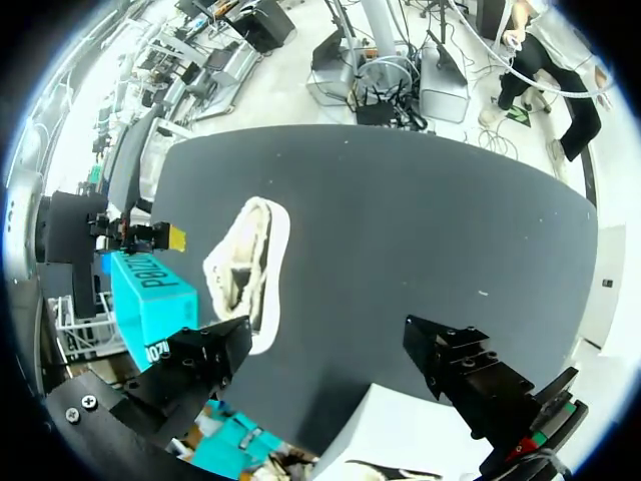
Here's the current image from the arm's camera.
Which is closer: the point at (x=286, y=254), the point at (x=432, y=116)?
the point at (x=286, y=254)
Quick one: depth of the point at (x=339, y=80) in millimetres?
approximately 775 mm
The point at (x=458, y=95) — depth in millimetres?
approximately 590 mm
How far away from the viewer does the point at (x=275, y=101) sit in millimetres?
approximately 1277 mm
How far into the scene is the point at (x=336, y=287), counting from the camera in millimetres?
approximately 305 mm
